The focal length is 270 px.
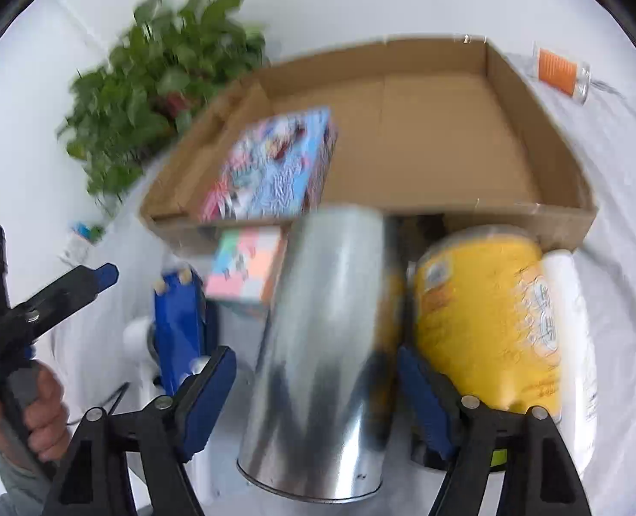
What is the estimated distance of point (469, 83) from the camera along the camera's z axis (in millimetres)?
306

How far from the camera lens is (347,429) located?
0.106 metres

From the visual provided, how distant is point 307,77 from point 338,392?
49.3 centimetres

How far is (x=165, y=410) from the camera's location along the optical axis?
0.062 metres

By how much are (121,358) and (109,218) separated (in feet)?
1.760

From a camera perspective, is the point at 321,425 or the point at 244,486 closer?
the point at 321,425

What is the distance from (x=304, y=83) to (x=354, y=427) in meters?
0.518

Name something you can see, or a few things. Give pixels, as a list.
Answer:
- orange-labelled jar (560, 71)
- silver can (323, 344)
- yellow can (486, 323)

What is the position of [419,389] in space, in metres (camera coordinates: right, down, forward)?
(0.038, 0.049, 0.085)

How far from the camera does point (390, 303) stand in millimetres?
147

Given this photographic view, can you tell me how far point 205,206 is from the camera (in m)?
0.321

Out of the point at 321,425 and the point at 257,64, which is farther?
the point at 257,64

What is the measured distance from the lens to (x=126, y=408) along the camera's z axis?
276 millimetres

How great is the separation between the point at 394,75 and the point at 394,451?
0.502 metres

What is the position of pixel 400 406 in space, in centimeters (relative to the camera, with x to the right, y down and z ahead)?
(6.3, 11.1, 16.8)

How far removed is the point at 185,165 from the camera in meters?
0.350

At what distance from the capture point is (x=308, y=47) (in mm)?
471

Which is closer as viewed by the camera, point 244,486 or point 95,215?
point 244,486
